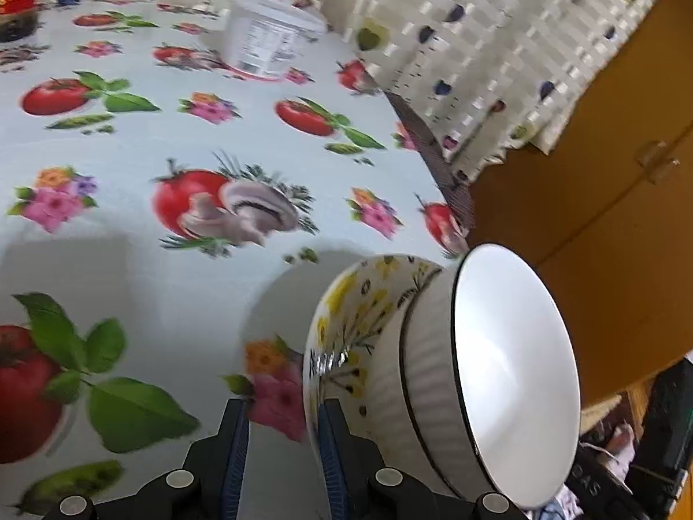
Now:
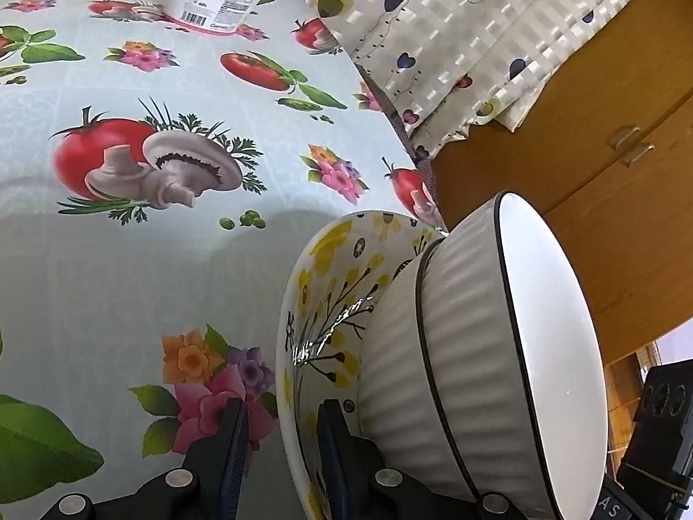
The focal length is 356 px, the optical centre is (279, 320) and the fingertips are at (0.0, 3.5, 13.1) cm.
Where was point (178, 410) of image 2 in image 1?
[254, 393]
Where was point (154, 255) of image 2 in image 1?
[235, 283]
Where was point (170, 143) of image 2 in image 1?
[242, 192]
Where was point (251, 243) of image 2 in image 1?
[307, 275]
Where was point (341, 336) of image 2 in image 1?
[356, 356]
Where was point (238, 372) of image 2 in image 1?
[297, 368]
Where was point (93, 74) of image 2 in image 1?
[170, 126]
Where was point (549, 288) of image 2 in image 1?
[529, 323]
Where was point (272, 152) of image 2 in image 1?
[322, 197]
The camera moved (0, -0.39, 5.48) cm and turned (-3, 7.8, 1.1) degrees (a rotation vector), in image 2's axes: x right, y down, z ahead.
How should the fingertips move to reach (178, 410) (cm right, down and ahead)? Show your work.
Match in image 1: (254, 393)
Lens distortion: too large to triangulate
Depth ≈ 12.0 cm
Right of the camera ≈ -3.6 cm
Down from the camera ≈ 3.2 cm
Offset = (right, down, depth) − fingertips = (-3.6, 3.2, 12.0) − (0.0, 3.5, 13.1) = (-3.6, -0.3, -1.1) cm
Between the fingers? maybe
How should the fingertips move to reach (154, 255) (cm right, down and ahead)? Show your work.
Match in image 1: (235, 283)
Lens distortion: too large to triangulate
Depth ≈ 14.0 cm
Right of the camera ≈ -5.2 cm
Down from the camera ≈ -2.7 cm
Offset = (right, down, depth) − fingertips = (-5.2, -2.7, 14.0) − (0.0, 3.5, 13.1) = (-5.2, -6.2, 0.9) cm
Between the fingers? no
